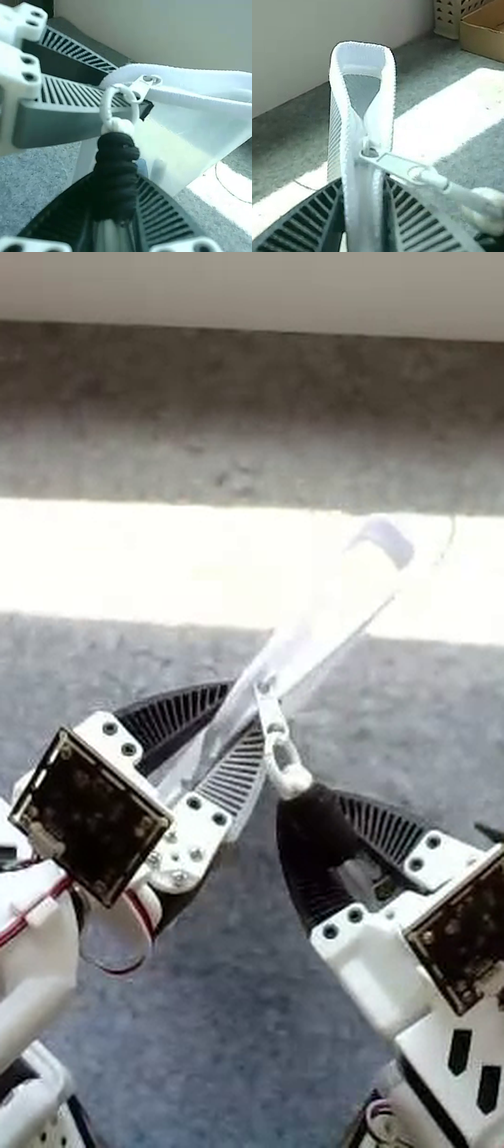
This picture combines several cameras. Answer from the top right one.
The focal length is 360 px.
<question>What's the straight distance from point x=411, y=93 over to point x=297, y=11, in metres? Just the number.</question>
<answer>0.195</answer>
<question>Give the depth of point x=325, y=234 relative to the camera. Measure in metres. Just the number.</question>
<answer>0.104</answer>
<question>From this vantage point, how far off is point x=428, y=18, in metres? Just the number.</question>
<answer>0.660</answer>
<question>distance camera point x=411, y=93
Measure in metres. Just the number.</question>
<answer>0.523</answer>
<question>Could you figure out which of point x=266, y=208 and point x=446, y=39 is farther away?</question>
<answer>point x=446, y=39</answer>
